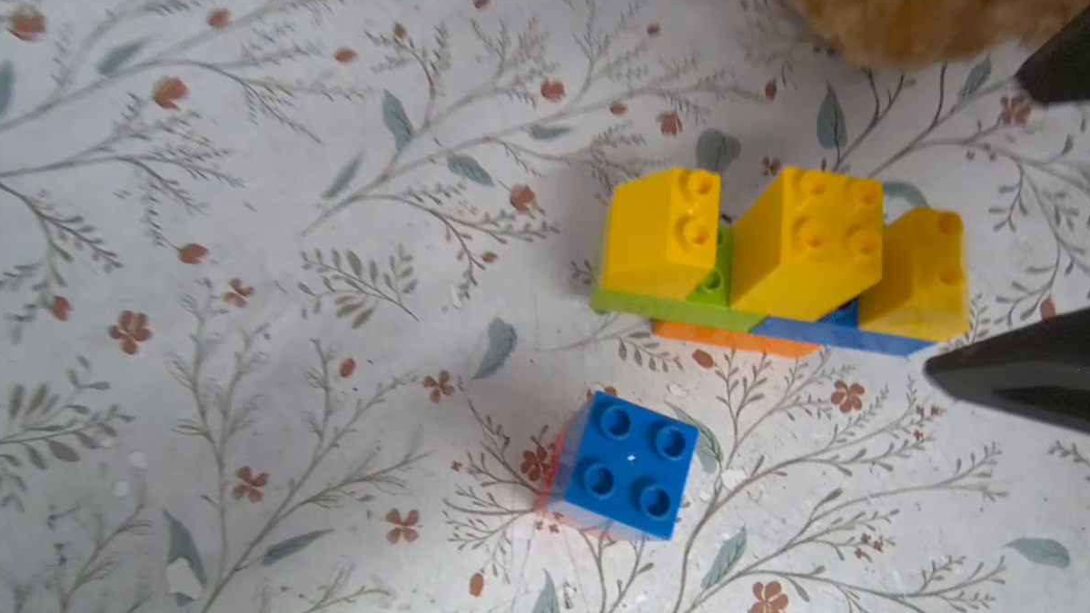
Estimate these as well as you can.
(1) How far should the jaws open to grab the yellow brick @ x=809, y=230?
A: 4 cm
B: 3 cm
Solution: A
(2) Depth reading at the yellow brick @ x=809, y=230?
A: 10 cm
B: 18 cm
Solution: B
